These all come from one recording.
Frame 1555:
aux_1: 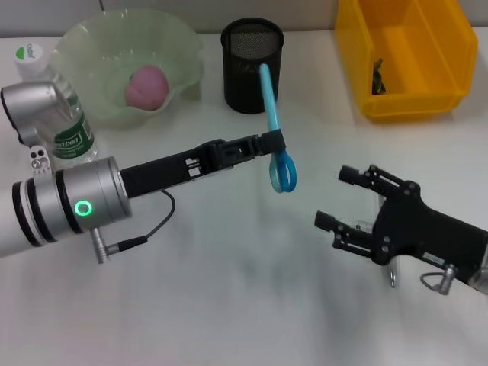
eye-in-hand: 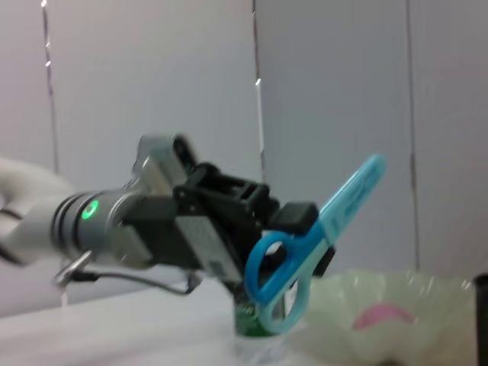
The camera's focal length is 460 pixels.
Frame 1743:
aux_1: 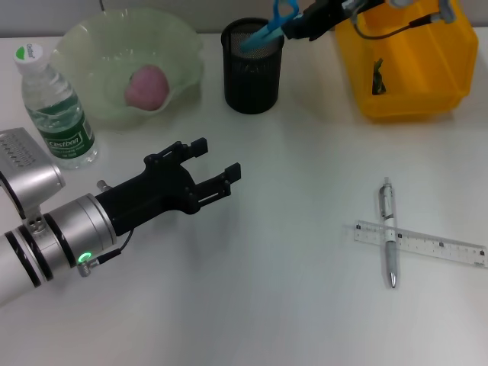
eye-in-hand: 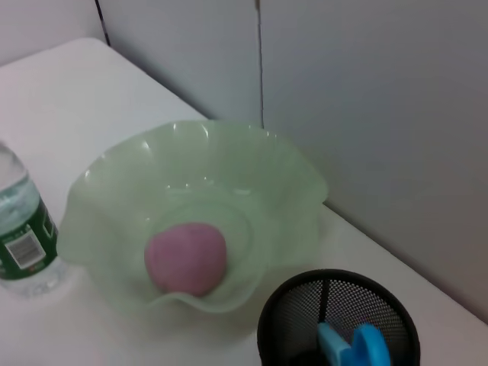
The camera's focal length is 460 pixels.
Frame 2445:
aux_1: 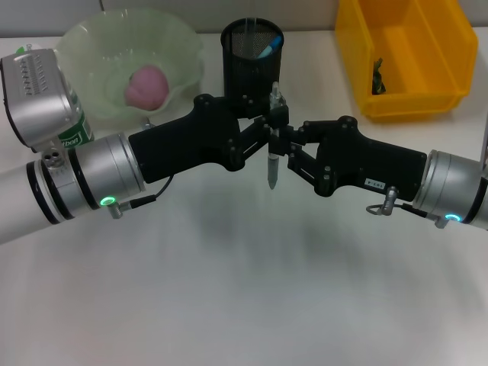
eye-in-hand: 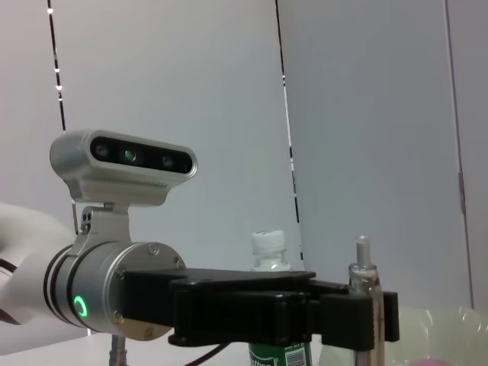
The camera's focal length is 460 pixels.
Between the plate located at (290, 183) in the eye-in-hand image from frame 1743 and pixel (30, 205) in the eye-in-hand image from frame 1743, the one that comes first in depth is pixel (30, 205) in the eye-in-hand image from frame 1743.
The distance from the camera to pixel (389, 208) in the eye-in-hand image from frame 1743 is 38 centimetres.
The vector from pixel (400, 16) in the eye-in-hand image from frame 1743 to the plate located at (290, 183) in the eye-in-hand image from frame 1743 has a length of 18 centimetres.
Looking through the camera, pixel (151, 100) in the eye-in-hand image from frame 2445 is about 79 centimetres away.
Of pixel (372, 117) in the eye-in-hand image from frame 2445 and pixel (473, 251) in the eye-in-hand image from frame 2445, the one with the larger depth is pixel (372, 117) in the eye-in-hand image from frame 2445.
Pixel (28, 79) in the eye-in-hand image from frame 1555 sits 76 centimetres from the camera.
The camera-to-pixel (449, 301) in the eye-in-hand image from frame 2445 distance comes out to 57 centimetres.
